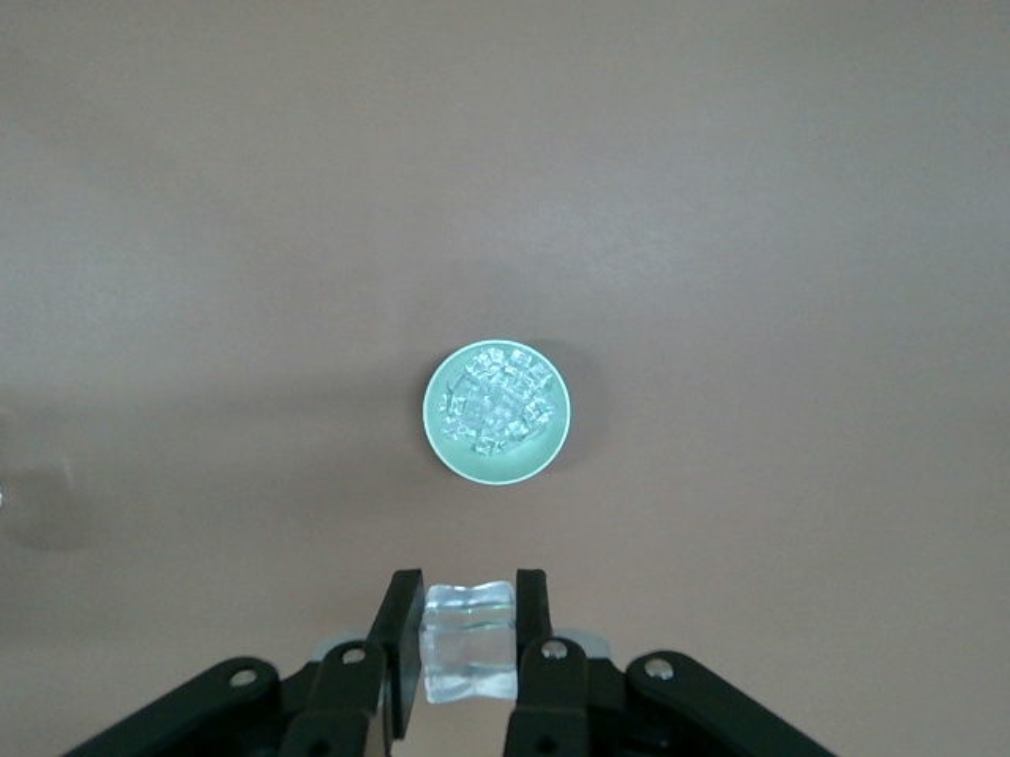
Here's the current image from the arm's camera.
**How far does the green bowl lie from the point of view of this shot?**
About 57.8 centimetres.

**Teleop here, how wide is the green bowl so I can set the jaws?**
About 13.6 centimetres.

